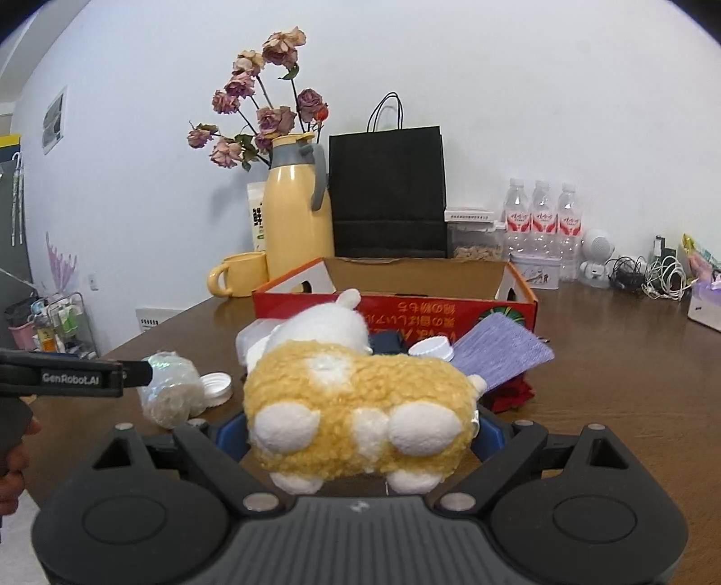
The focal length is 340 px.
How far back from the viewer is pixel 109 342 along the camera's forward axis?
54.02 inches

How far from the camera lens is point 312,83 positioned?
0.704m

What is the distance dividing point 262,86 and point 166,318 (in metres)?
0.900

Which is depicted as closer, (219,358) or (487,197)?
(219,358)

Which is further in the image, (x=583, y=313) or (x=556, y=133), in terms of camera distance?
(x=556, y=133)

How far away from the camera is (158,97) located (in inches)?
32.64

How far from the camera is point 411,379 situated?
0.348 feet

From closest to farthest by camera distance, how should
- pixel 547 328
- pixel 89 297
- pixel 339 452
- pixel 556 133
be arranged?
pixel 339 452, pixel 547 328, pixel 556 133, pixel 89 297

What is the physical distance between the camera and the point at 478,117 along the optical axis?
633 millimetres

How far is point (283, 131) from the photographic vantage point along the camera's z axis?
0.593 meters

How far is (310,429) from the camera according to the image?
0.097 metres

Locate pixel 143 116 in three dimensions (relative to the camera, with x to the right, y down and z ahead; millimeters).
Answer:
(-818, -779, 872)

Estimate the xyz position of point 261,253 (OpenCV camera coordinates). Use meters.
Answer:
(-0.216, -0.153, 0.690)

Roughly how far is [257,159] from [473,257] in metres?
0.523

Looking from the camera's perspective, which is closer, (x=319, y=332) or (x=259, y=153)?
(x=319, y=332)

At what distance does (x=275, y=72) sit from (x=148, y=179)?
0.618 meters

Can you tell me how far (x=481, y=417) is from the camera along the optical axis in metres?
0.112

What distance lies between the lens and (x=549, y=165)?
0.623 metres

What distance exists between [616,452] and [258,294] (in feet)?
1.253

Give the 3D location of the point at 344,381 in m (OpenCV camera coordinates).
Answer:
(-0.005, 0.018, 0.105)

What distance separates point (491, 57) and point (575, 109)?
0.232 metres

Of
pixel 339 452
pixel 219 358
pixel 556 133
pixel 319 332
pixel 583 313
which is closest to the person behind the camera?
pixel 339 452

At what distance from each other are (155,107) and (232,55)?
37.2 centimetres
